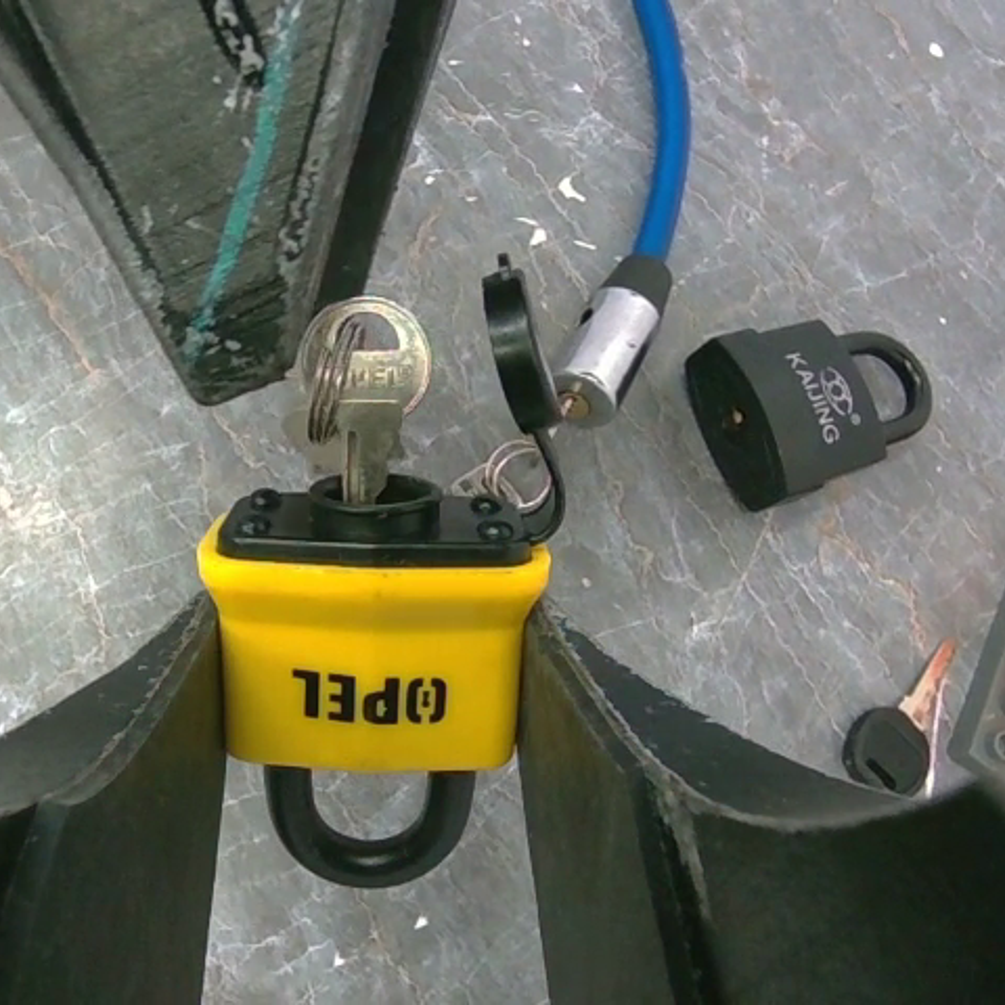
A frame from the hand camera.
Suppose someone rolled the yellow padlock at (373, 601) directly at the black padlock at (792, 430). Would it head toward the left or right of the photo?
=> right
For someone facing the lens head-on, which arm, left or right, could reach the key at (886, 754) without crossing their body?
=> left
To fix the centring error on the black padlock at (792, 430), should the camera be rotated right or left?
=> right
Suppose a depth sensor read the yellow padlock at (373, 601) as exactly as far away as the key at (886, 754), and the reading for the key at (886, 754) was accurate. Was the reading for the yellow padlock at (373, 601) too low or too high?
=> too high
If y counts upward from the bottom of the image, does max(y of the key at (886, 754), y of the black padlock at (792, 430)) equal the y of the key at (886, 754)?
=> no
If a torch held at the camera lights two identical objects, which ends up lit more weakly, the yellow padlock at (373, 601) or the black padlock at (792, 430)?
=> the black padlock
